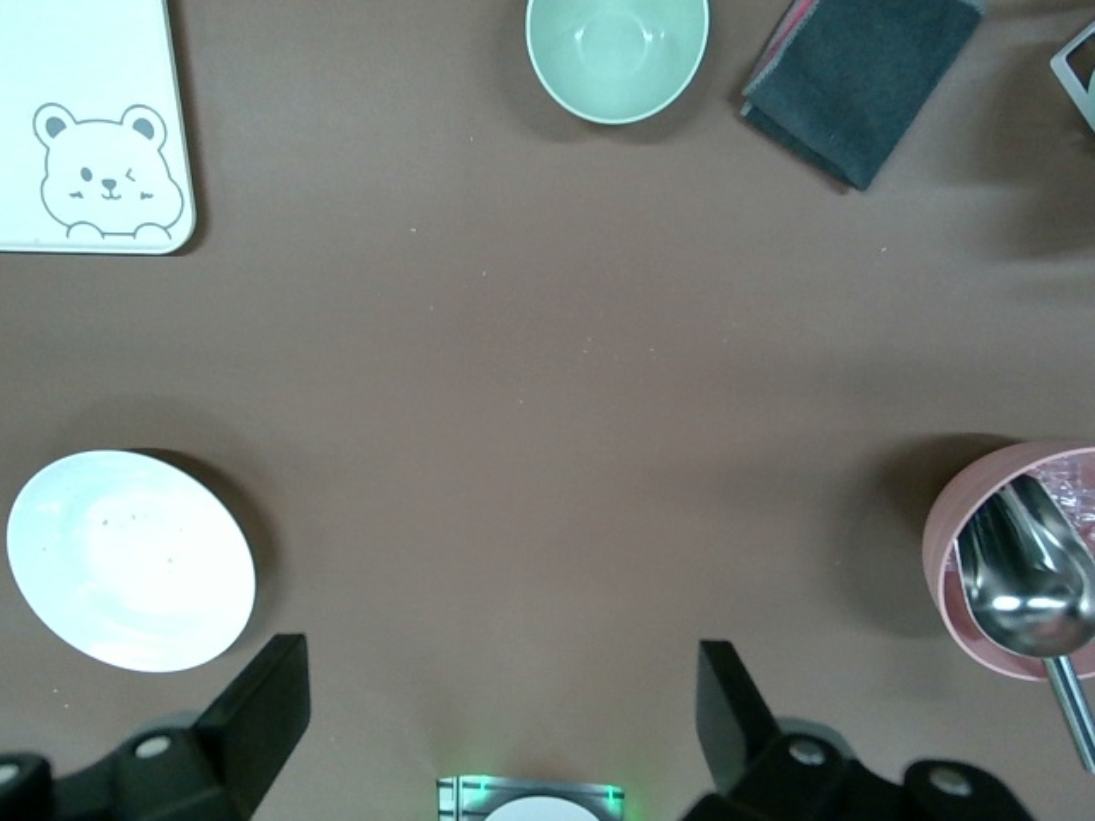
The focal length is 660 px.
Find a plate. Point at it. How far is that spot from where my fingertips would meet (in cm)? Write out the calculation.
Where the fingertips would meet: pixel (508, 654), depth ≈ 16.4 cm
Plate: pixel (130, 560), depth ≈ 62.2 cm
Forward = object depth - fingertip depth = 62.2 - 16.4 = 45.8 cm
Right of the fingertips ≈ -38.8 cm
Down from the fingertips ≈ 8.0 cm
Total distance = sqrt(forward^2 + right^2 + down^2) = sqrt(45.8^2 + (-38.8)^2 + 8.0^2) = 60.6 cm
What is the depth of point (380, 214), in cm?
52.7
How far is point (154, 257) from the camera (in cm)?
54.5
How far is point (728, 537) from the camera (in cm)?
59.8
